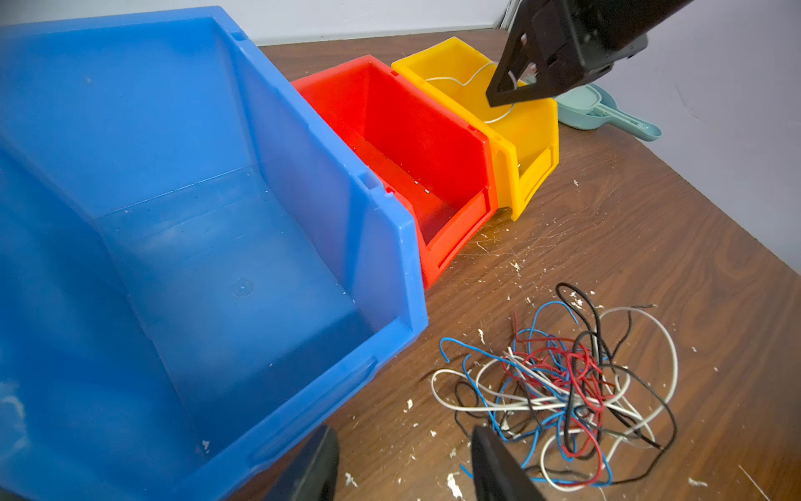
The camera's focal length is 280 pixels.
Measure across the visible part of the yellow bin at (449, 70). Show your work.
Actual size ≈ 18.4 cm
Edge pixels: (441, 43), (545, 178)
Size in pixels = √((545 − 441)² + (178 − 43)²) = 170 px
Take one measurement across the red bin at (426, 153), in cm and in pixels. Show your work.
Actual size ≈ 19.0 cm
Edge pixels: (356, 59), (471, 236)
Size in pixels = √((471 − 356)² + (236 − 59)²) = 211 px
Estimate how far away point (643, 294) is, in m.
0.315
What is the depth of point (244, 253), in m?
0.234
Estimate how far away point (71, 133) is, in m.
0.181
